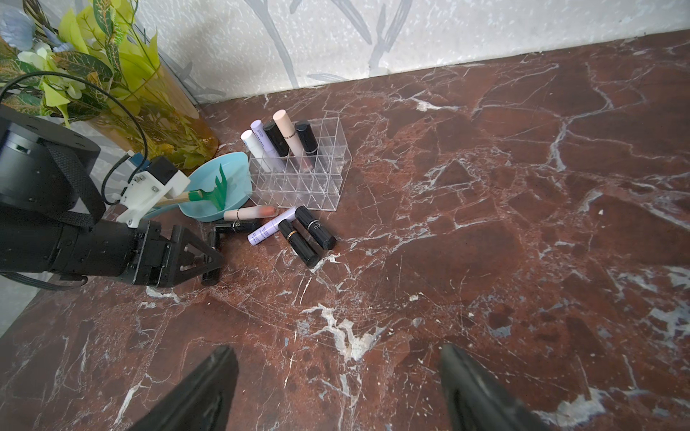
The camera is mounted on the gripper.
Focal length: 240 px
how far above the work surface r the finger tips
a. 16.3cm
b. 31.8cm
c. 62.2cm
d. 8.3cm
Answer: a.
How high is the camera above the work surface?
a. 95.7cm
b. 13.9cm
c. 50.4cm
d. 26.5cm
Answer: d.
